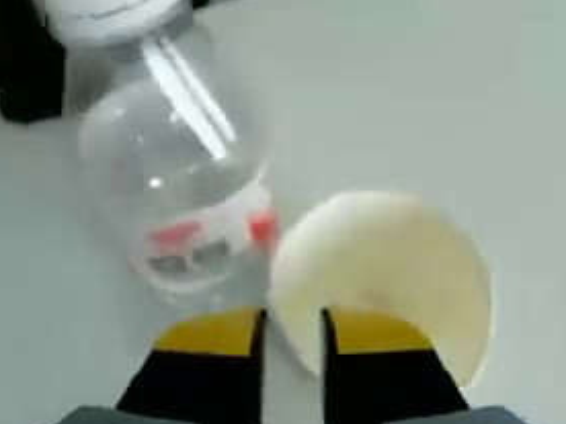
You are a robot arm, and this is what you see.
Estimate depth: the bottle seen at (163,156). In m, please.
0.097 m

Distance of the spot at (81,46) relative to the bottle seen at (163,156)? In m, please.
0.032 m

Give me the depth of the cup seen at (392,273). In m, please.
0.142 m

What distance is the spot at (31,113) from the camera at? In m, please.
0.269 m

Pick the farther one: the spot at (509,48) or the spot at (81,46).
the spot at (509,48)

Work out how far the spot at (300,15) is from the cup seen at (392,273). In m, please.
0.253 m

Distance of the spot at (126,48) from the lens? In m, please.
0.079 m

